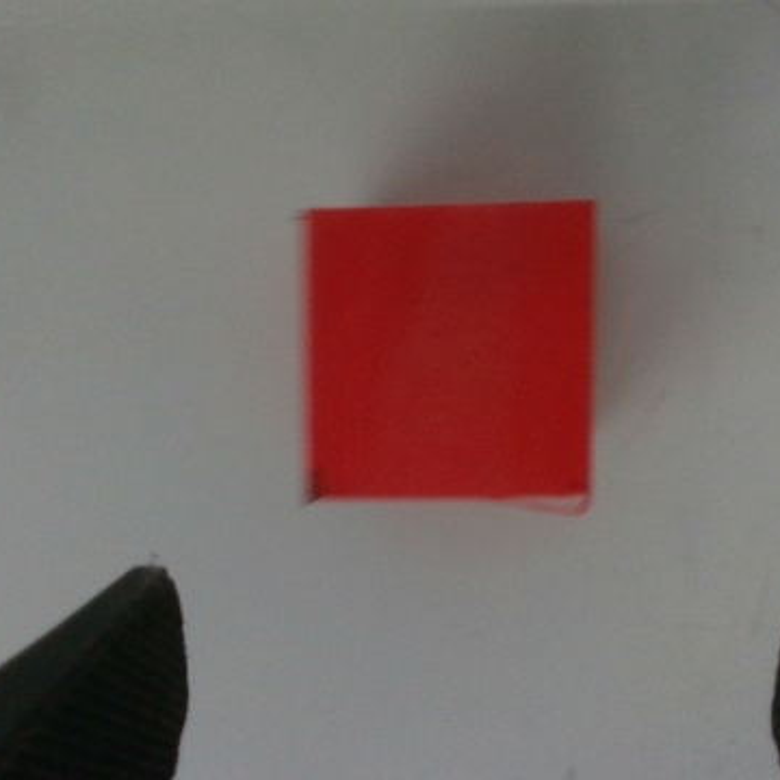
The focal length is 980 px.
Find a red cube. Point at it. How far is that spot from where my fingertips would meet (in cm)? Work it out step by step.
Where the fingertips would meet: at (477, 649), depth: about 11.9 cm
Red cube: at (449, 284), depth: about 16.7 cm
Ahead = object depth - fingertip depth = 16.7 - 11.9 = 4.8 cm
Right of the fingertips: about -0.2 cm
Down from the fingertips: about -4.9 cm
Total distance = sqrt(ahead^2 + right^2 + down^2) = sqrt(4.8^2 + (-0.2)^2 + (-4.9)^2) = 6.9 cm
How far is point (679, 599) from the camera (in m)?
0.22
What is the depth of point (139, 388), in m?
0.23
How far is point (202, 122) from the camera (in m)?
0.22
